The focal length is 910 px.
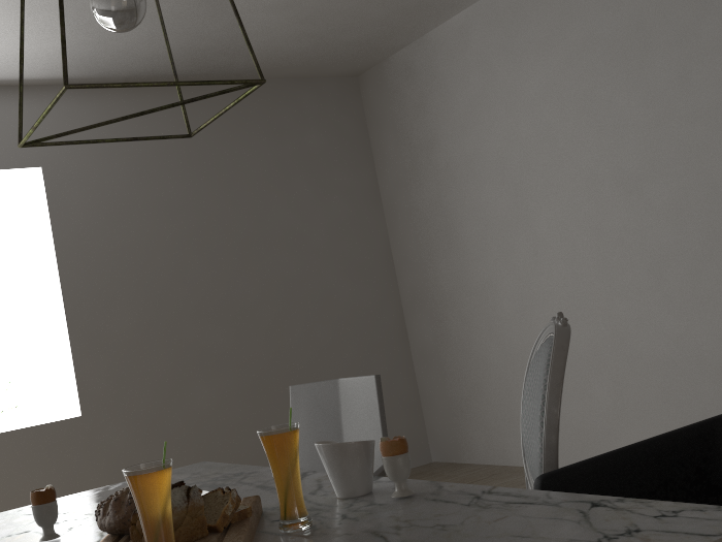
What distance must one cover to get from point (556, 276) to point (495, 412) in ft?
3.00

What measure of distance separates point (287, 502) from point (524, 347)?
3.39 m

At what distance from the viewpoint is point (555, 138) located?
4.34m

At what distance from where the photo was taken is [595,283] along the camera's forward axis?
14.0ft

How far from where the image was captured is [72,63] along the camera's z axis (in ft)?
3.99

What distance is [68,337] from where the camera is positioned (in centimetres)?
446

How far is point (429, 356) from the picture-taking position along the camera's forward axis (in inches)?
212

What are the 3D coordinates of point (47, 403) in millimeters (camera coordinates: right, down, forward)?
(-1651, 697, 4756)

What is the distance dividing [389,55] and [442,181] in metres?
0.84

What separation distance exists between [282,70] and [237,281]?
1.23 metres

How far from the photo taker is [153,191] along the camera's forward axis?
481cm

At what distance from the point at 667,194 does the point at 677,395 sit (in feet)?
2.79

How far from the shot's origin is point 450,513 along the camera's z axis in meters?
1.39

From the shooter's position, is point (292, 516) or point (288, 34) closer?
point (292, 516)

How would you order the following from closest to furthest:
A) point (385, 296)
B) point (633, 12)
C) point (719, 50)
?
point (719, 50) < point (633, 12) < point (385, 296)

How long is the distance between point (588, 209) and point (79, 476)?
273cm

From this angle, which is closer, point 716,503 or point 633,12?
point 716,503

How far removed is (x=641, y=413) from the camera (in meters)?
4.14

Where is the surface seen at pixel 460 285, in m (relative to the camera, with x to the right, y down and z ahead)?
(0.54, 0.08, 5.06)

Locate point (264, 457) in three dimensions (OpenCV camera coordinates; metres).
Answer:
(-0.52, 1.00, 4.93)

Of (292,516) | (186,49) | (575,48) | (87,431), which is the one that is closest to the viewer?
(186,49)

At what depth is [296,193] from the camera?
527 cm

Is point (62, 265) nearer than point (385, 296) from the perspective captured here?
Yes
